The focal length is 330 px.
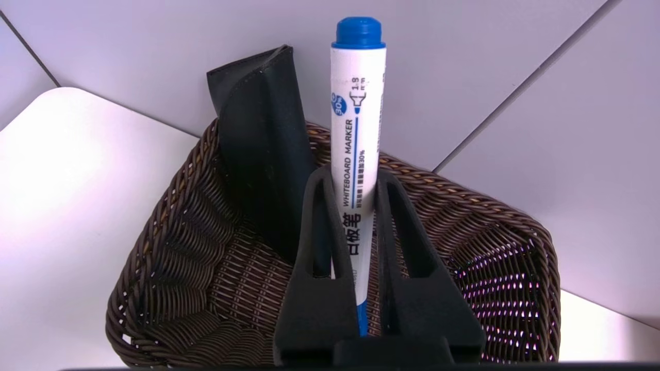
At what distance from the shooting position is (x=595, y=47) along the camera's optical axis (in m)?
0.161

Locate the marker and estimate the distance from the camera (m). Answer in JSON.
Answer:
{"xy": [358, 128], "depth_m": 0.102}

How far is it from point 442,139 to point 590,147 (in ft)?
0.301

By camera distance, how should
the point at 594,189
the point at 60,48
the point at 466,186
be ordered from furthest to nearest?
the point at 60,48 → the point at 466,186 → the point at 594,189

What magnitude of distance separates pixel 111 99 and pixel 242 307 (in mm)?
273

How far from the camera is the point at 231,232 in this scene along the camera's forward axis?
12.41 inches

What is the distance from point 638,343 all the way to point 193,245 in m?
0.474

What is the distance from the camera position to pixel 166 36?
255 millimetres

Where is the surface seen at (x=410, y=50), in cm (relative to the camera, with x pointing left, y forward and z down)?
(-4.8, 19.7, -8.2)

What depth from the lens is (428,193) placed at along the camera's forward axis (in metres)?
0.281

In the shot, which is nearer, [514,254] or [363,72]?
[363,72]

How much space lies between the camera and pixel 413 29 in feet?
0.607

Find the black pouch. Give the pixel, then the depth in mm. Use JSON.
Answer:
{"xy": [265, 149], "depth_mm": 226}

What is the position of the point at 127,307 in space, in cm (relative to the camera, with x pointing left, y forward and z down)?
(12.4, 20.2, 7.4)

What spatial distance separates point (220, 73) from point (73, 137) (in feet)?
0.730

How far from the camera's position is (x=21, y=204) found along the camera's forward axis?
309mm

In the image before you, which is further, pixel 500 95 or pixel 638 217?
pixel 638 217

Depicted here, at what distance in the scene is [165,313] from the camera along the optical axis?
0.233m

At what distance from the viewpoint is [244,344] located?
0.845ft
